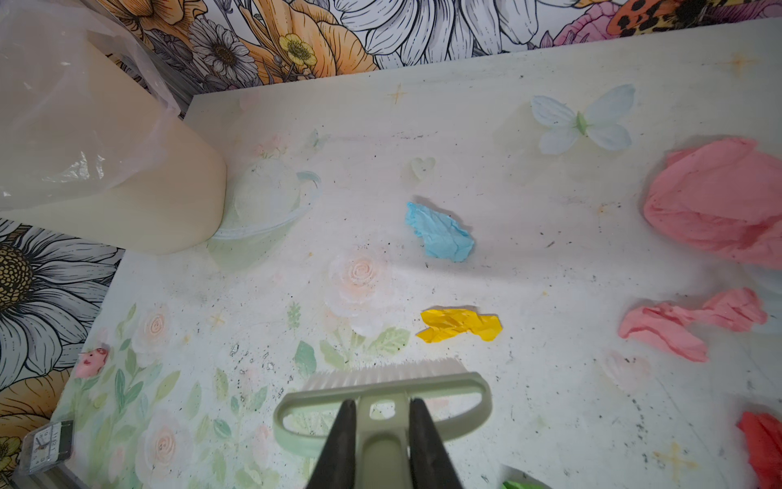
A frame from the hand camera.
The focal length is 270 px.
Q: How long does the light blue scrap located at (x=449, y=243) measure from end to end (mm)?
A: Roughly 85 mm at its longest.
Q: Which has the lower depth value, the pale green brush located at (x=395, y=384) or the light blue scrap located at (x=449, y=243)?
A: The pale green brush sits closer.
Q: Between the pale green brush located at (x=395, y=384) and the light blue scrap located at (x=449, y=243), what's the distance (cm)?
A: Around 23.7 cm, point to point.
